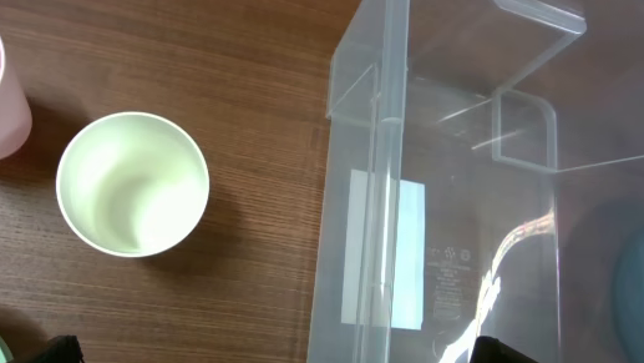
After a vertical flip of this frame, where would the cup appear: right or left?
Answer: left
If a hand at the photo's centre reaches for the cup, does it go left or right?
Answer: left
Tapping the container located at 502,85 on its left edge sends it which way, away from the centre or toward the centre of the image?
Answer: away from the centre
